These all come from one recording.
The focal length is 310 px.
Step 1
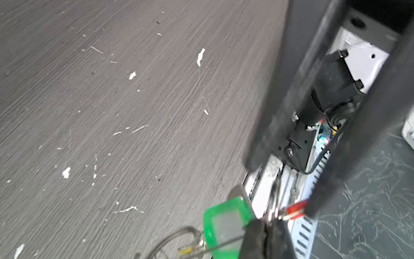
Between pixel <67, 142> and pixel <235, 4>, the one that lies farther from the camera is pixel <235, 4>.
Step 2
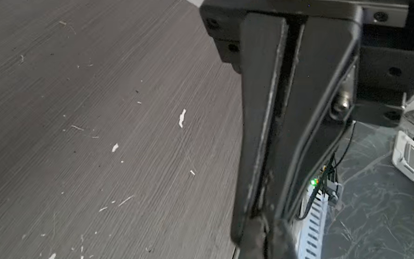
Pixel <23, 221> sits 414 mm from the camera.
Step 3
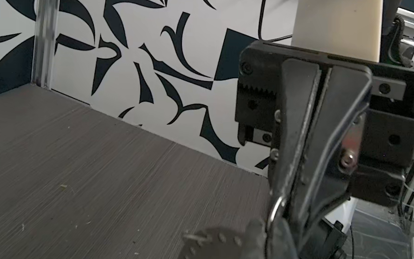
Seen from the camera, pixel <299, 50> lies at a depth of 166 mm.
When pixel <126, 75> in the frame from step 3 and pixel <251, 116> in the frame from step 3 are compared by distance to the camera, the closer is pixel <251, 116> in the frame from step 3.
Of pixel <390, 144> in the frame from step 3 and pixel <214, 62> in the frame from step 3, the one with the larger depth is pixel <214, 62> in the frame from step 3.
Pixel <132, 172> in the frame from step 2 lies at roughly 476 mm from the camera.
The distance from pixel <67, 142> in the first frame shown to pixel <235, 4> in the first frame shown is 361 mm.
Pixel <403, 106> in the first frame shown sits 77 mm from the camera.
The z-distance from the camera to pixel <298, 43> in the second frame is 111 mm.
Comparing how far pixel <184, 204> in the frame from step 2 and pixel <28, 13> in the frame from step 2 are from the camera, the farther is pixel <28, 13> in the frame from step 2.
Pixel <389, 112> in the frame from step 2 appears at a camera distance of 142 mm.
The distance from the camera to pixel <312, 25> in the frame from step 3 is 158 mm.
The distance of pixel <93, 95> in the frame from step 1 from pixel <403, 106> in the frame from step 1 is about 405 mm.
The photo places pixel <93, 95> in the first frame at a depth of 431 mm.
